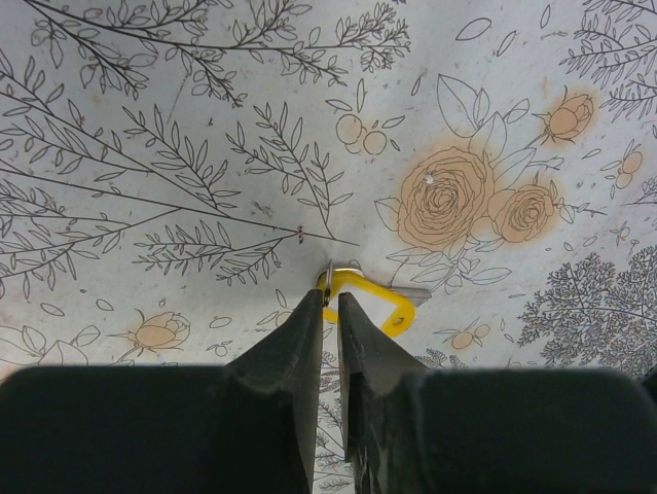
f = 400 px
* **point-to-point distance the surface at column 290, row 248–the surface at column 298, row 359 (metres):** 0.064
* **point-to-point distance the surface at column 191, row 200–the surface at column 572, row 141 (metres):** 0.144
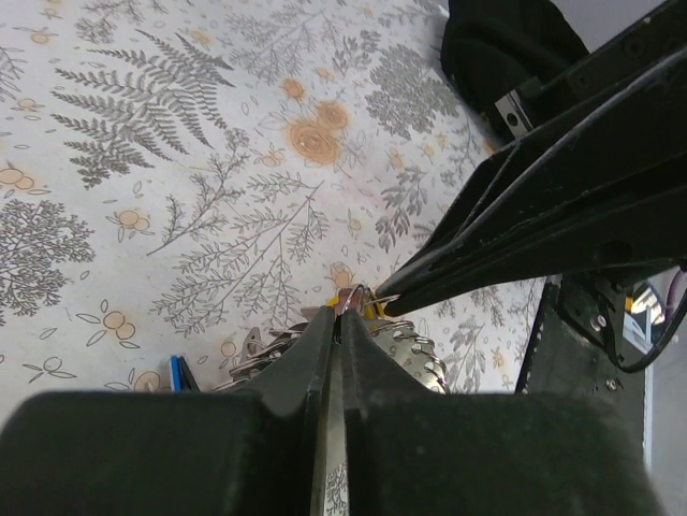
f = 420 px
* **point-to-point distance the surface at column 307, row 180–the surface at column 311, row 273 (metres):** 0.077
* **point-to-point distance the surface at column 101, row 291–the surface at column 570, row 98 (metres):** 0.227
